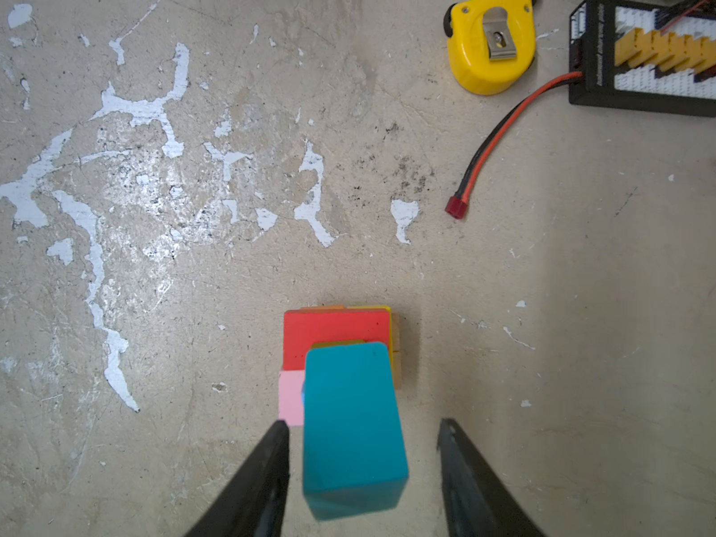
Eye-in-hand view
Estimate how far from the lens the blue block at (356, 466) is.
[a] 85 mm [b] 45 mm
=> a
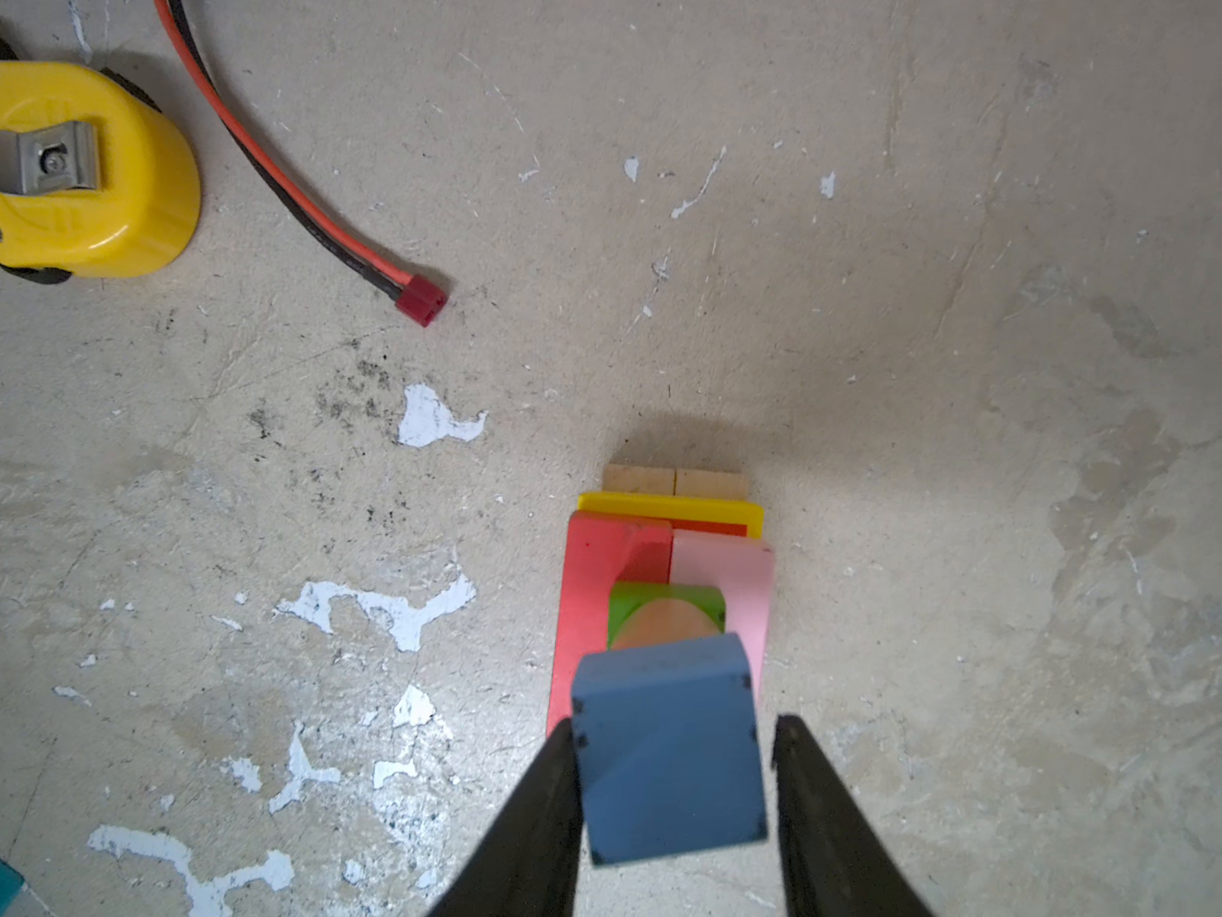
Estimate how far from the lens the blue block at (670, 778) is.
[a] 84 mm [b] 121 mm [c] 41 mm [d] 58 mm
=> a
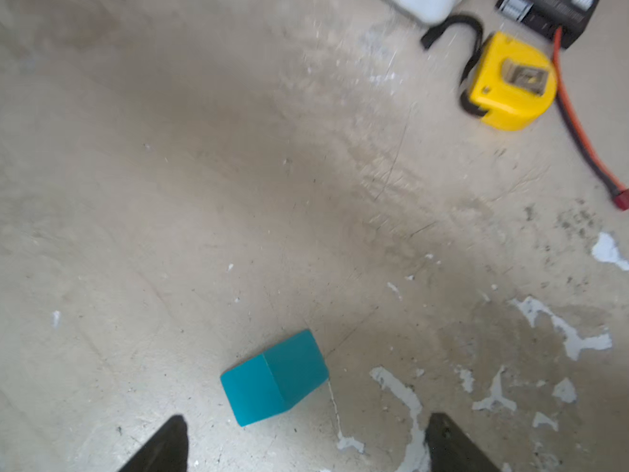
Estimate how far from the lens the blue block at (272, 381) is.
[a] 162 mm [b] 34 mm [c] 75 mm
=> a
